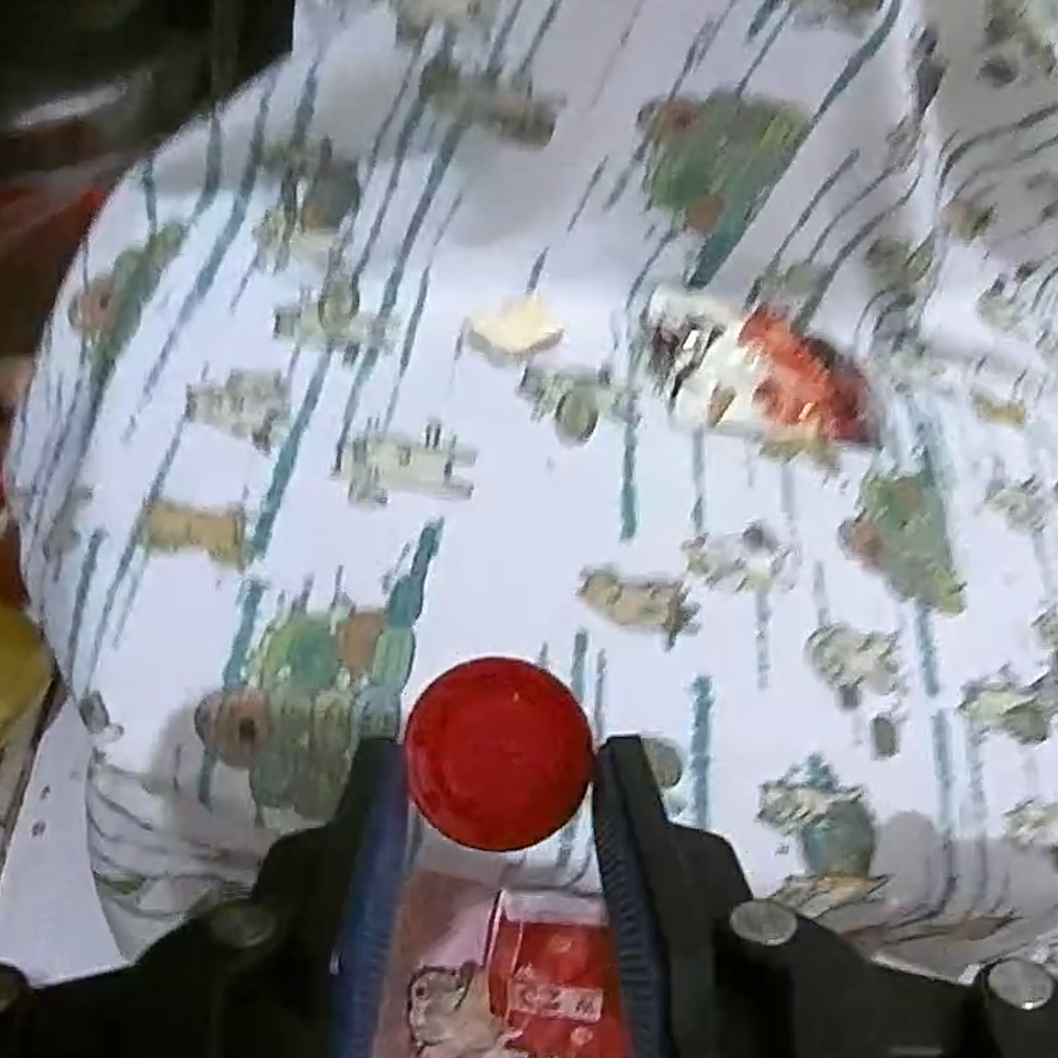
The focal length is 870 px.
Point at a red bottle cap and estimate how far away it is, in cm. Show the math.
Location: (496, 769)
Endpoints: (498, 657), (498, 853)
Size in the image = 853 - 657 = 196 px
True size: about 3.2 cm
Distance from the camera = focal length * true size / size in the image = 870 * 3.2 / 196 = 14.2 cm
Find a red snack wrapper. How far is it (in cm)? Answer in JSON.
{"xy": [775, 365], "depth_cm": 36.2}
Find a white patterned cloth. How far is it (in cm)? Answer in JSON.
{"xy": [789, 295], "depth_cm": 39.3}
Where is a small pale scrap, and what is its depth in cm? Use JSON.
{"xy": [514, 326], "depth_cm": 36.0}
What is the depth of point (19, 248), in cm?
40.9
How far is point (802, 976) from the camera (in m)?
0.07
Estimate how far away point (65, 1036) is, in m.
0.06
